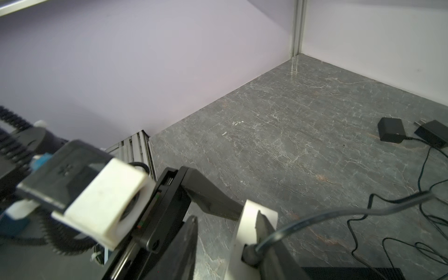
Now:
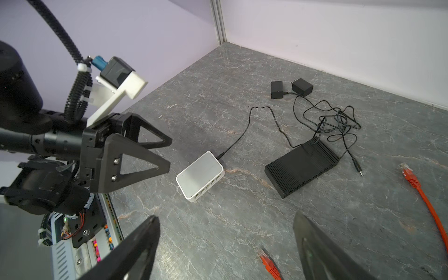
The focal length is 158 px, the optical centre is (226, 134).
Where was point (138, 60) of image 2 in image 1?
[207, 67]
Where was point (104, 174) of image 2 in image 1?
moved
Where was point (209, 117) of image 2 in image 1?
[287, 149]
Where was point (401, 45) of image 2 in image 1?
out of view
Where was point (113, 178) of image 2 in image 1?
moved
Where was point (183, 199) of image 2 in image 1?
hidden
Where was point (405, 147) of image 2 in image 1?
out of view
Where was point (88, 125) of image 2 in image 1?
moved
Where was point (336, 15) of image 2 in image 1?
out of view
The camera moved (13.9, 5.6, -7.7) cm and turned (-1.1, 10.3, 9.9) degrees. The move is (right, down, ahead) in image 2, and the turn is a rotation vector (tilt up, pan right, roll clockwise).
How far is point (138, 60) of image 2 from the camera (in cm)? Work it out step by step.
In image 1: (207, 67)
Lens distortion: small, but non-square pixels can throw off triangulation
Depth by eye ≈ 61.4 cm
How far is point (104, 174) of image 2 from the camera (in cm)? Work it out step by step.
In image 1: it moved, so can't triangulate
Depth by eye ≈ 17.3 cm
